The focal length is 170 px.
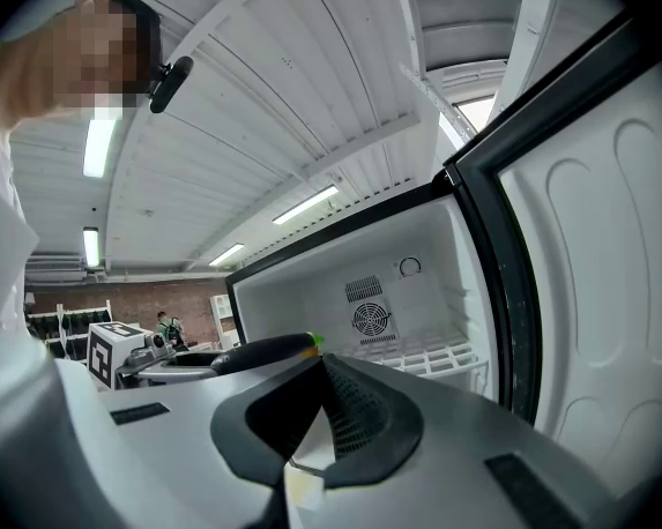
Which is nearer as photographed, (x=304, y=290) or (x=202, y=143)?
(x=304, y=290)

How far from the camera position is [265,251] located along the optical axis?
4.447m

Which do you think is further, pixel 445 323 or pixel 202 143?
pixel 202 143

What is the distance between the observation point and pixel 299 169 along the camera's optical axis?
7.269 feet

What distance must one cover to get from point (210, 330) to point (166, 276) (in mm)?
1738

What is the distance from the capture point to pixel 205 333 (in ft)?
11.910

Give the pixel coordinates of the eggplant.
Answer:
[266,351]

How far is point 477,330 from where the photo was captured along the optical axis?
0.172m

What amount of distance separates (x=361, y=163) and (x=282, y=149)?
1239 mm

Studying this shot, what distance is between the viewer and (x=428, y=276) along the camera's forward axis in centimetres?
35.1

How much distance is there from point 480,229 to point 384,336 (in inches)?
12.72

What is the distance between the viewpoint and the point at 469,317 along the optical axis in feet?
0.634

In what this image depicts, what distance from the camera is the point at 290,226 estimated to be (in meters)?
3.672

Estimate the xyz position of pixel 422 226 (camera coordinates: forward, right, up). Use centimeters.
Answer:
(24.9, 14.0, 5.8)

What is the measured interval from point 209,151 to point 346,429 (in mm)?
2244

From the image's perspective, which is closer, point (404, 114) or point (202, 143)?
point (202, 143)

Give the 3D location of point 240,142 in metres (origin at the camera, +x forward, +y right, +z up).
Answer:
(1.478, -0.927, 1.281)

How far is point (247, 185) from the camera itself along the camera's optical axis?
2158 mm
